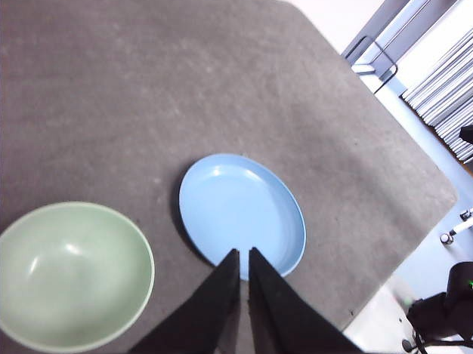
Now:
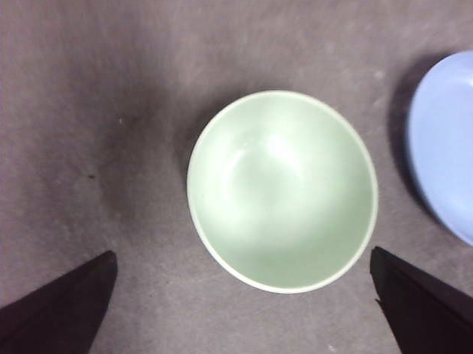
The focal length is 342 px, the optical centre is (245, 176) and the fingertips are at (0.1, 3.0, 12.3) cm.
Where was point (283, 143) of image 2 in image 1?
[80, 244]
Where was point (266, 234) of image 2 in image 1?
[77, 316]
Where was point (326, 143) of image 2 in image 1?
[113, 234]
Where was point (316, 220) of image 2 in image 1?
[116, 293]
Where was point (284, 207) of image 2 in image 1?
[89, 291]
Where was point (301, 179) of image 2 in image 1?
[99, 267]
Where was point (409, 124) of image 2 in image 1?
[180, 209]
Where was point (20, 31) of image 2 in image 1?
out of view
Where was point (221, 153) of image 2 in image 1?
[18, 263]
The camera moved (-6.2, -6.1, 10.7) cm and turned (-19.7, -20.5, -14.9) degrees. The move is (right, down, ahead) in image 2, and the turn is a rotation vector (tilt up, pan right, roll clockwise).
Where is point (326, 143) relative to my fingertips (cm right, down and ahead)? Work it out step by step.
In image 1: (113, 234)
Lens distortion: small
Corrected for the turn = (113, 234) rotated by (19.7, 20.5, 14.9) degrees = (246, 97)
Shift in x = 246 - 326 = -80 px
Pixels from centre = 246 - 245 = 1 px
Depth = (focal length * move right - pixels from centre * move ahead) / shift = (342 * (-6.2) - 1 * 10.7) / (-80) = (-2120.4 - 10.7) / (-80) = -2131.1 / (-80) = 26.6 cm
Right of the camera = (x - centre x) * depth / focal length = (326 - 245) * 26.6 / 342 = 6.3 cm
Down from the camera = (y - centre y) * depth / focal length = (143 - 176) * 26.6 / 342 = -2.6 cm
Offset = (right, down, depth) - fingertips = (6.3, -2.6, 26.6) - (0.1, 3.0, 12.3) = (6.2, -5.6, 14.3) cm
Between the fingers? no
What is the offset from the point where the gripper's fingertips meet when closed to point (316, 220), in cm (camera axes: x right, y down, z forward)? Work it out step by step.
In image 1: (116, 293)
Lens distortion: small
Corrected for the turn = (116, 293) rotated by (19.7, 20.5, 14.9) degrees = (238, 150)
Shift in x = 238 - 316 = -78 px
Pixels from centre = 238 - 245 = -7 px
Depth = (focal length * move right - pixels from centre * move ahead) / shift = (342 * (-6.2) - (-7) * 10.7) / (-78) = (-2120.4 - (-74.9)) / (-78) = -2045.5 / (-78) = 26.2 cm
Right of the camera = (x - centre x) * depth / focal length = (316 - 245) * 26.2 / 342 = 5.4 cm
Down from the camera = (y - centre y) * depth / focal length = (220 - 176) * 26.2 / 342 = 3.4 cm
Offset = (right, down, depth) - fingertips = (5.4, 3.4, 26.2) - (0.1, 3.0, 12.3) = (5.3, 0.4, 13.9) cm
Between the fingers? no
